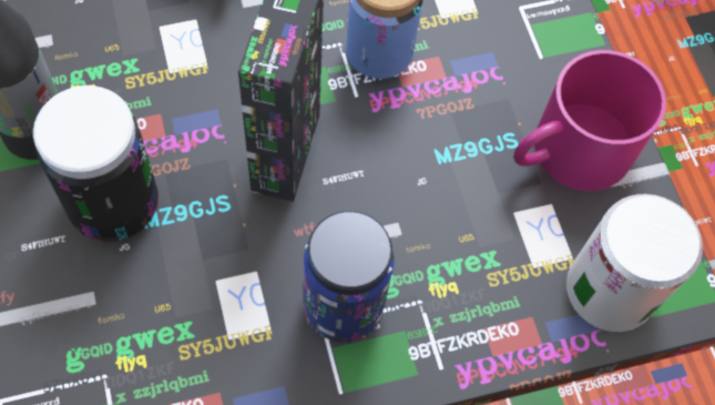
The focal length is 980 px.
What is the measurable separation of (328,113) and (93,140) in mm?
240

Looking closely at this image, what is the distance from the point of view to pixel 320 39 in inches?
29.96

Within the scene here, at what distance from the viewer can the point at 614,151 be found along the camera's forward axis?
792 mm

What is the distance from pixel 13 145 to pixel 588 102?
0.504 meters

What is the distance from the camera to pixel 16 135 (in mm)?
803

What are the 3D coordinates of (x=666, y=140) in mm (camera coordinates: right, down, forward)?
(579, -116, 1862)

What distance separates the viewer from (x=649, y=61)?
1937mm

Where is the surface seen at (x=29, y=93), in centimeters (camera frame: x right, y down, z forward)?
(-25.7, -8.5, 76.0)

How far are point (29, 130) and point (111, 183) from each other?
0.126 meters

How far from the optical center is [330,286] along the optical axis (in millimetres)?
682

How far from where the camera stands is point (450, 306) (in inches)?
31.65

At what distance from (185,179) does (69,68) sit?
0.158 metres

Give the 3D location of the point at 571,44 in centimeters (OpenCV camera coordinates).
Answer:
(19.9, -14.6, 92.1)

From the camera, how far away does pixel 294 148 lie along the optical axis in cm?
75.8

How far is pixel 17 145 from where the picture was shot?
0.820 meters

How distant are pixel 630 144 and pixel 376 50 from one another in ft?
0.742

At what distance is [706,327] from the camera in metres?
0.808

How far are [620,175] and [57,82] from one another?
50.3 cm

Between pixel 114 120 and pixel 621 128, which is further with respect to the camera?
pixel 621 128
